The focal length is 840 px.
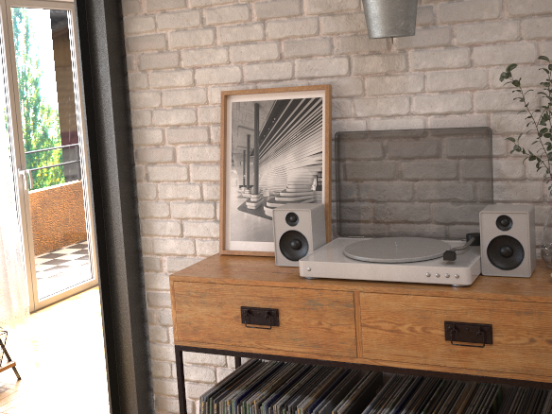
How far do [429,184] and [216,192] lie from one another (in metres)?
0.80

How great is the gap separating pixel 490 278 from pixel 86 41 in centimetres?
174

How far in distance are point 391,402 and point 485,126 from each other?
0.91 meters

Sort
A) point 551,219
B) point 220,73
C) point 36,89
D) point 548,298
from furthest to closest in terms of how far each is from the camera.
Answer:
point 36,89, point 220,73, point 551,219, point 548,298

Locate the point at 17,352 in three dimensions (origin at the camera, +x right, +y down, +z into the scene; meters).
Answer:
(-1.59, 0.89, 5.11)

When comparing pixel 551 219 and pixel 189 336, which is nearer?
pixel 551 219

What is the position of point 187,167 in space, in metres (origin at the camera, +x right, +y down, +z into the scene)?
(-0.33, -0.15, 3.14)

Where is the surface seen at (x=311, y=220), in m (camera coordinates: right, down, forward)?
(0.11, 0.04, 2.67)

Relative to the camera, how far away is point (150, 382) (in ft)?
11.1

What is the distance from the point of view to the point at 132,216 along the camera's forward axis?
128 inches

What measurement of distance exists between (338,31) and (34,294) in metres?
3.94

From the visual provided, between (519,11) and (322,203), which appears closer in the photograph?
(519,11)

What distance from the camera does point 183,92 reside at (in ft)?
10.1

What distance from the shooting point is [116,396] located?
11.1ft

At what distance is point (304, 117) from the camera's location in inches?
112

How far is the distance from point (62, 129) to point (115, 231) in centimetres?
324

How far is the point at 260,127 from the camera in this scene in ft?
9.59

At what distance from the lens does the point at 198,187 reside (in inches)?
123

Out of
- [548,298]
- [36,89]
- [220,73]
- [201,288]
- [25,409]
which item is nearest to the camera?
[548,298]

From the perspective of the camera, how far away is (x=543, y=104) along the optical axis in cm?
259

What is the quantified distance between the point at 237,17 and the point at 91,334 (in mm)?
3063

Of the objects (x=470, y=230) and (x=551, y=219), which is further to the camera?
(x=470, y=230)

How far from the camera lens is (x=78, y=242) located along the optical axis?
6.49m
